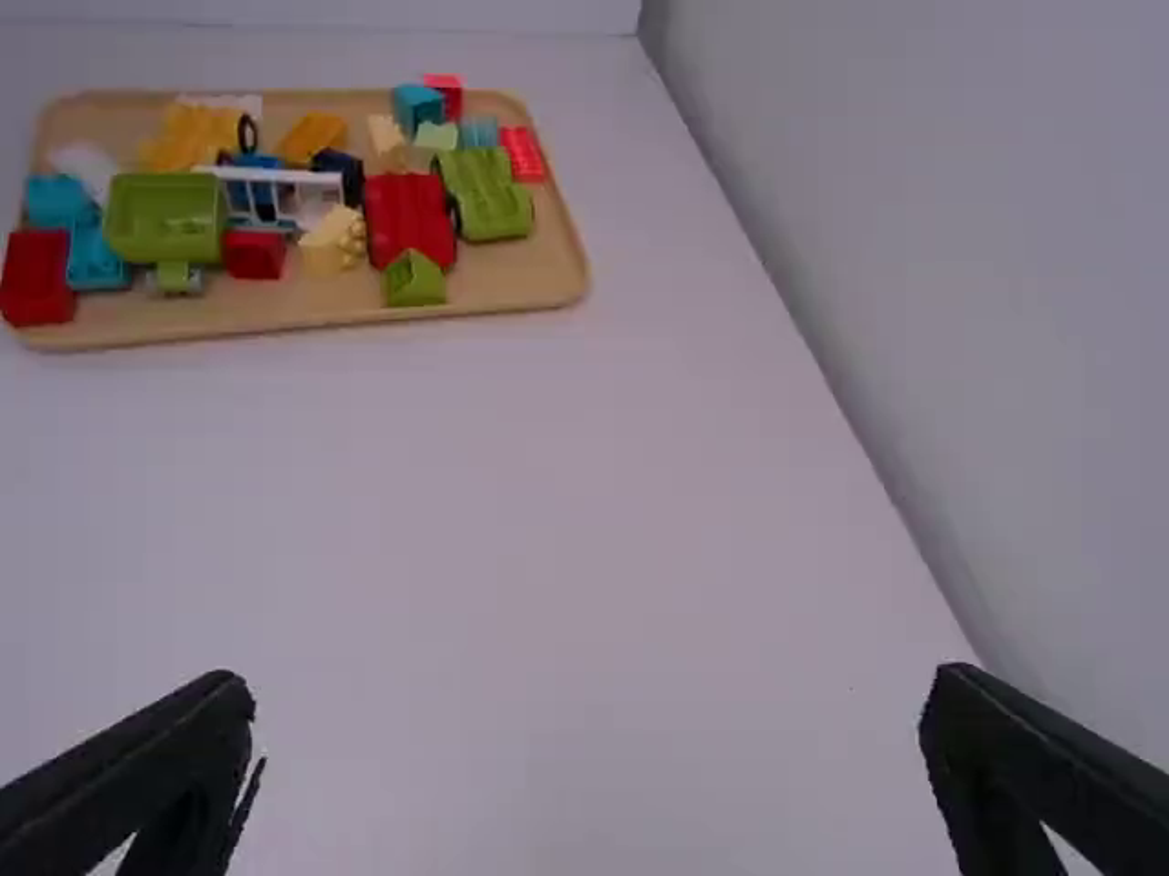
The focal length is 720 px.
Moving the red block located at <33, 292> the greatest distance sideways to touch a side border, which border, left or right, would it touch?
right
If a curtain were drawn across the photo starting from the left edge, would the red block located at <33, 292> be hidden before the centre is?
yes
